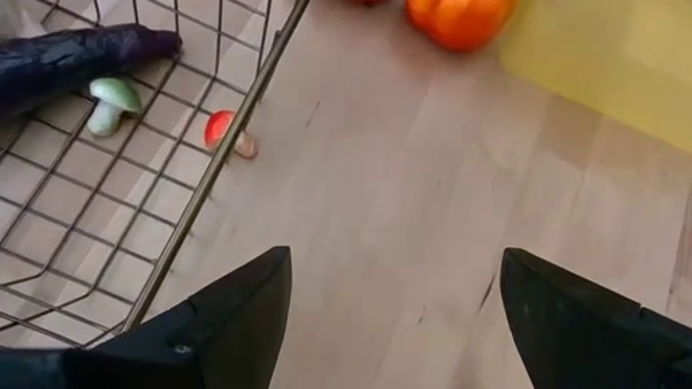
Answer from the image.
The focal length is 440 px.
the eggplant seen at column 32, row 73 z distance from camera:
24 cm
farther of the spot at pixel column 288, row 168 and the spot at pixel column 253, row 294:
the spot at pixel column 288, row 168
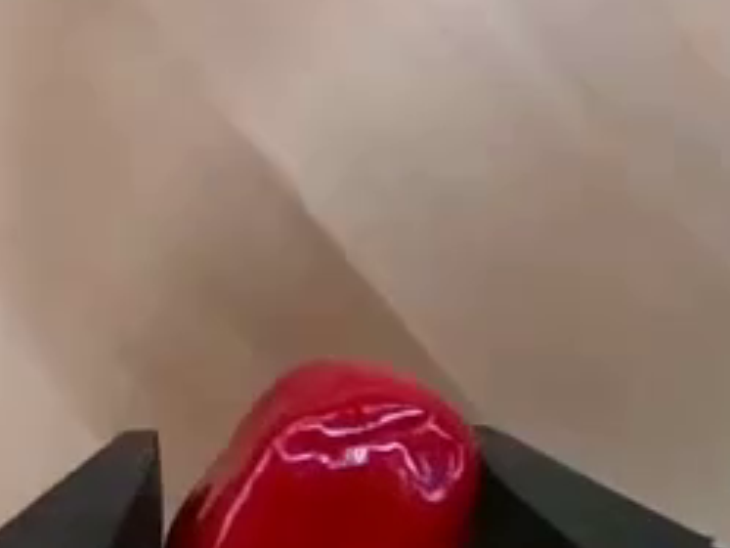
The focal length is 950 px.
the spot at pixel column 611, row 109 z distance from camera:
12 cm
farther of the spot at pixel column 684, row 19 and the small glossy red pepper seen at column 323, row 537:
the spot at pixel column 684, row 19
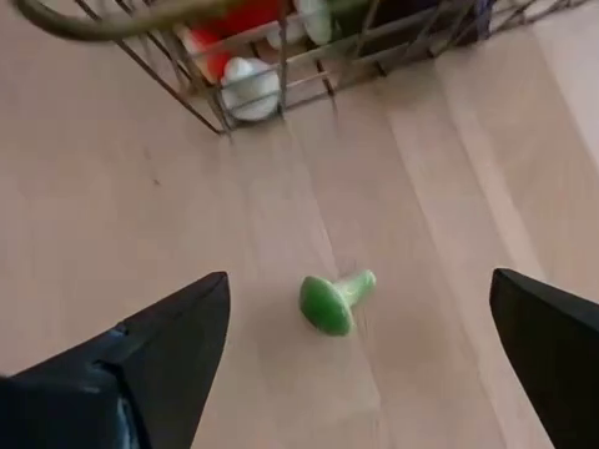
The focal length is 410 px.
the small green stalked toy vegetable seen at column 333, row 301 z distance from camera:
17 cm
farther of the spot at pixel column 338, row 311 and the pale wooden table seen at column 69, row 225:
the pale wooden table seen at column 69, row 225
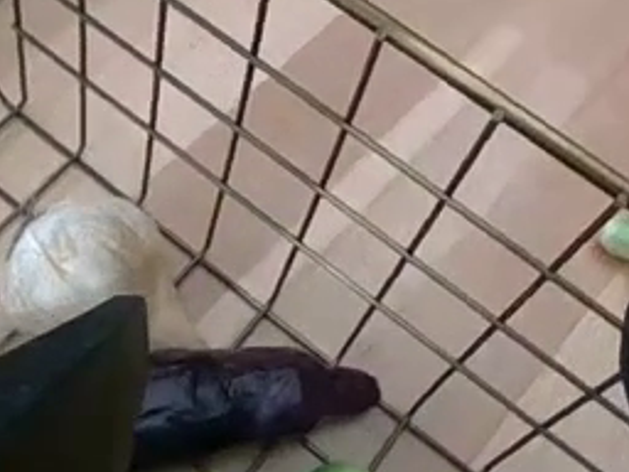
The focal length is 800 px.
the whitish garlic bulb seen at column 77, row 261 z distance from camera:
22 cm
